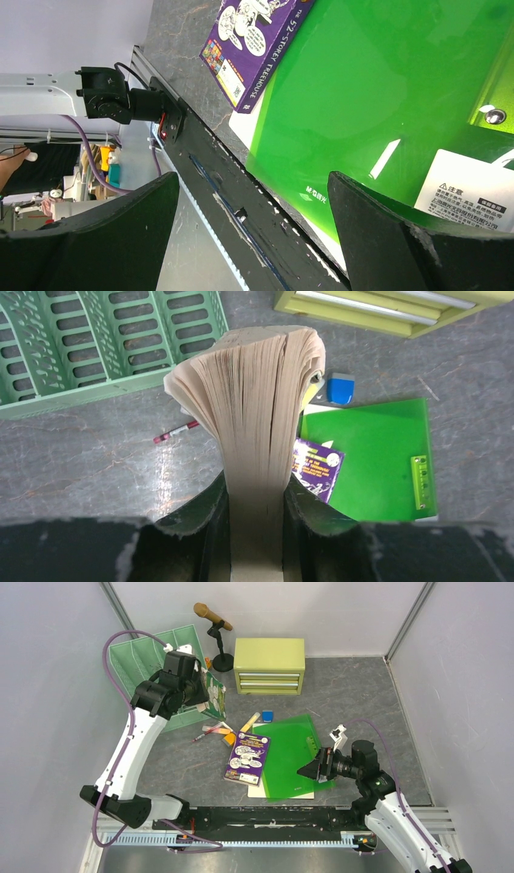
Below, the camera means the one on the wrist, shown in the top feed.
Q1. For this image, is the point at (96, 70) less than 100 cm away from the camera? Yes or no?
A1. yes

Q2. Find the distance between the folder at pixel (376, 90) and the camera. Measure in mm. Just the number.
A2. 195

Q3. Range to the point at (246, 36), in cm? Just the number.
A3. 30.3

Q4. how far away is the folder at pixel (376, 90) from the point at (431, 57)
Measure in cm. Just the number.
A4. 4.0

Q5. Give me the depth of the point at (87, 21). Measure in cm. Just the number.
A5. 64.6

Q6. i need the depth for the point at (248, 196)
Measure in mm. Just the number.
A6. 336

